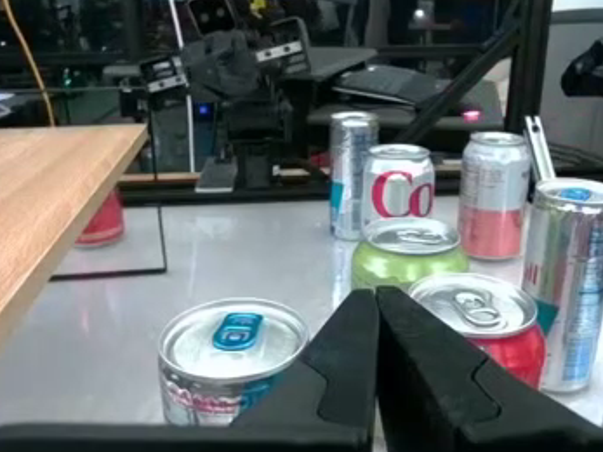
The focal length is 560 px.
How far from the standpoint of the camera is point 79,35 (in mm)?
3192

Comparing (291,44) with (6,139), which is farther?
(291,44)

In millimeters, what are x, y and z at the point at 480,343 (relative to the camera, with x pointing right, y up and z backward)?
(68, -44, -212)

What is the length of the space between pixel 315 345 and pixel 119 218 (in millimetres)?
611

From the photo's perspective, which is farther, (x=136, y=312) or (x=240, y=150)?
(x=240, y=150)

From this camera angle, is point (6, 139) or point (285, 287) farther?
point (285, 287)

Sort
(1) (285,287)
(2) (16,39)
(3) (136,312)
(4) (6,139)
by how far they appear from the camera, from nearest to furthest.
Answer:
(4) (6,139), (3) (136,312), (1) (285,287), (2) (16,39)

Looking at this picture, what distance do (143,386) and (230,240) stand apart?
0.262 meters

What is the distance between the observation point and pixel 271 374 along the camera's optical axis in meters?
0.178

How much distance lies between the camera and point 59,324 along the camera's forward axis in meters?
0.466

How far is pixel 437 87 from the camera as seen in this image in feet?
3.874

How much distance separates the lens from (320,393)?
0.213ft

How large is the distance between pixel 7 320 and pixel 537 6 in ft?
2.322

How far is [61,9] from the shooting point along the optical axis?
10.323 ft

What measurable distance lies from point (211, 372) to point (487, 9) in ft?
12.239

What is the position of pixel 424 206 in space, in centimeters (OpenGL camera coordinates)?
(10.8, 1.8, -48.8)

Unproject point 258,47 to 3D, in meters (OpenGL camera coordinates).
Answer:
(-0.044, 0.180, -0.565)

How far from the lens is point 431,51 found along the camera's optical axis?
346.1cm

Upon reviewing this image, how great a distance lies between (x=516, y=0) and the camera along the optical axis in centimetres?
70.5

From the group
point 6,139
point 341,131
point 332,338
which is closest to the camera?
point 332,338

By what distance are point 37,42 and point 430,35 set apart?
2.313 meters

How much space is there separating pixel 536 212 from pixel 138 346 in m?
0.302

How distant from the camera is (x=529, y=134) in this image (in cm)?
73.3
